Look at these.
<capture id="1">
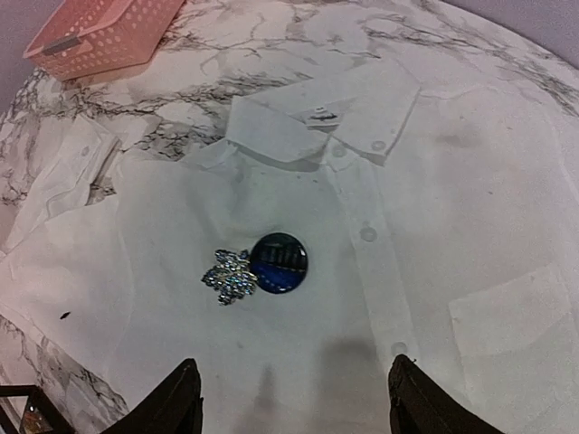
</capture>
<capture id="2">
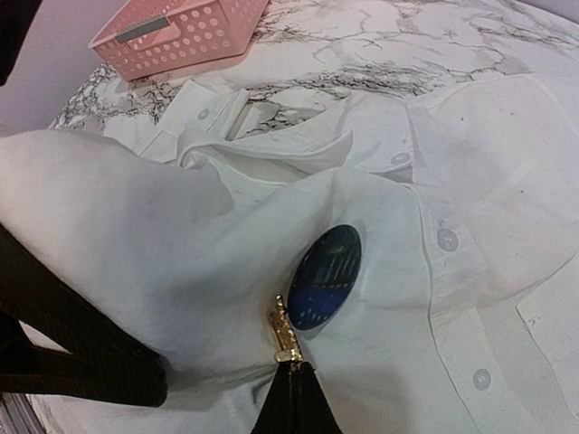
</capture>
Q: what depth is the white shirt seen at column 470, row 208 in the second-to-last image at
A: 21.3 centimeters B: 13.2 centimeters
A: A
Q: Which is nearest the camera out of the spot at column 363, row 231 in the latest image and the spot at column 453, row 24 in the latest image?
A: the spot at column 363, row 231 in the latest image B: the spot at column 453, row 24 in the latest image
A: A
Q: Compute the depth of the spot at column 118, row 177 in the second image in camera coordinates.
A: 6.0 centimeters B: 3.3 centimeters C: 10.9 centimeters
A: A
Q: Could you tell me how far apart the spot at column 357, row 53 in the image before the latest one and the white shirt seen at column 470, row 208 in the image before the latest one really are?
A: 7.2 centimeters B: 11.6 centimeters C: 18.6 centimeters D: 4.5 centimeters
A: C
